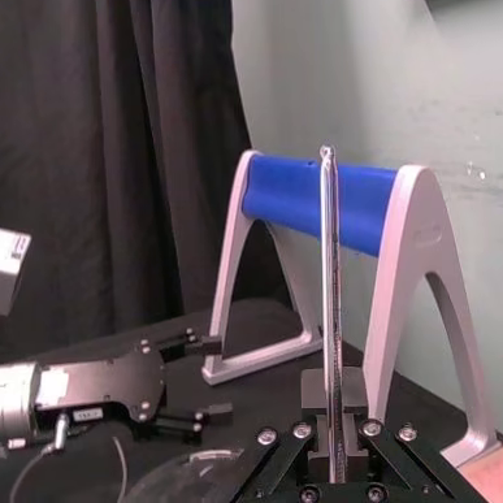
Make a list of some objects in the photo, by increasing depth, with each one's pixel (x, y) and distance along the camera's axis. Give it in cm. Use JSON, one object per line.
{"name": "clear plastic lid", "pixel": [187, 477], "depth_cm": 30.8}
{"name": "blue and silver stand", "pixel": [399, 219], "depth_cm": 37.1}

